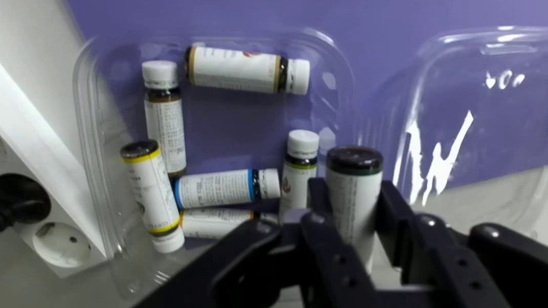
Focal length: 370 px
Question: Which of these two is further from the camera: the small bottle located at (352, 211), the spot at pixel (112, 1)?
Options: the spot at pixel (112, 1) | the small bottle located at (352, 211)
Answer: the spot at pixel (112, 1)

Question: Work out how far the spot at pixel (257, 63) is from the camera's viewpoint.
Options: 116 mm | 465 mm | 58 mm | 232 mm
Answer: 232 mm

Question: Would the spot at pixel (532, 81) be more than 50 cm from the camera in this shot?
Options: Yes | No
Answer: No

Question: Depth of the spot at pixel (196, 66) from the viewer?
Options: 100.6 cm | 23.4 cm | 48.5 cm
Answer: 23.4 cm

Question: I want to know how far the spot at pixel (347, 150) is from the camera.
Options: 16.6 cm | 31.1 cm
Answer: 16.6 cm

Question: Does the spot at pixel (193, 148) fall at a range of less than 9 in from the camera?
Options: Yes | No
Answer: No

